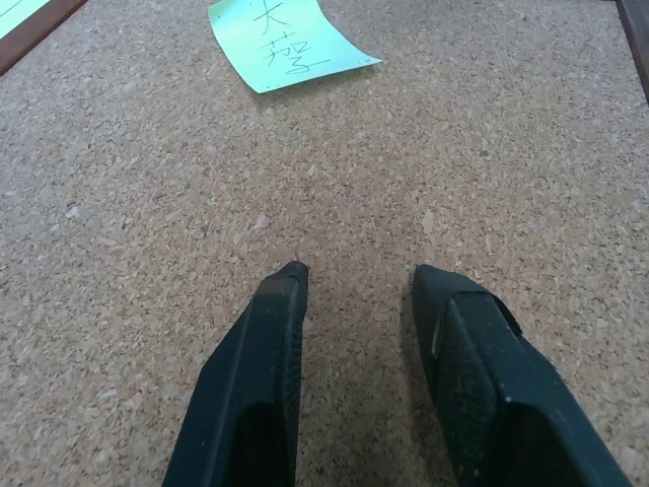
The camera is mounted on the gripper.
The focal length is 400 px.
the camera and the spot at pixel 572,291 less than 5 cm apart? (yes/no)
no
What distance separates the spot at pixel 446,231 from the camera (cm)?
about 11.4 cm
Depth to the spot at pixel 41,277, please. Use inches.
about 4.4 in
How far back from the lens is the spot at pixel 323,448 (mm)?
about 85 mm
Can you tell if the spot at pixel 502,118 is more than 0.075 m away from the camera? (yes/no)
yes
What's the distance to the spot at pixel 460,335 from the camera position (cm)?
about 6.7 cm
